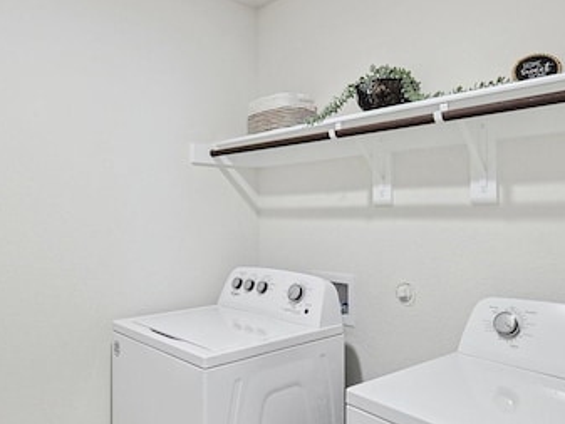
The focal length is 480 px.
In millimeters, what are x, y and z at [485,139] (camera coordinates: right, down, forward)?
(662, -234, 1598)

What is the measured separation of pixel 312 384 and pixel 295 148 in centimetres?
98

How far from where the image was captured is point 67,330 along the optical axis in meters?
1.84

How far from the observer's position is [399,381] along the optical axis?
1.22m

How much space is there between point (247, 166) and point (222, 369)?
1198mm

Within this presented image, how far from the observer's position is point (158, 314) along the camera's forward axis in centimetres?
206

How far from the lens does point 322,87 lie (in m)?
2.20

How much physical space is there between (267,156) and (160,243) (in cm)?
64

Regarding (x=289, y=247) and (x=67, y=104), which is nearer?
(x=67, y=104)

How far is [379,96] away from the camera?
1.67 metres

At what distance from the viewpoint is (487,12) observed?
5.40 ft

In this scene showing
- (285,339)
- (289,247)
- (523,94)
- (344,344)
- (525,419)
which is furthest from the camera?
(289,247)

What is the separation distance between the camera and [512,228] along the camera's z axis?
1.56 meters

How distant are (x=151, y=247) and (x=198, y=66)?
88 cm

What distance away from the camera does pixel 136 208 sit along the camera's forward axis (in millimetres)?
2040

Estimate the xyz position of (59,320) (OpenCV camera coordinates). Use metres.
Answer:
(-0.85, 0.41, 1.82)

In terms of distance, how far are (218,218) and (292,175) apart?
41cm

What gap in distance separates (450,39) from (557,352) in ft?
3.59

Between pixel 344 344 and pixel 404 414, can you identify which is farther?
pixel 344 344

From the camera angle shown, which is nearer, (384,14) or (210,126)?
(384,14)

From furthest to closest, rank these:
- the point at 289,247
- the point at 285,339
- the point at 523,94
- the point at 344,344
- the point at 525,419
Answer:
1. the point at 289,247
2. the point at 344,344
3. the point at 285,339
4. the point at 523,94
5. the point at 525,419

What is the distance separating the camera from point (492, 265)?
1.60m

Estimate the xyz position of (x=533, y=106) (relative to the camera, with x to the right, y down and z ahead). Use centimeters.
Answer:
(67, -28, 130)
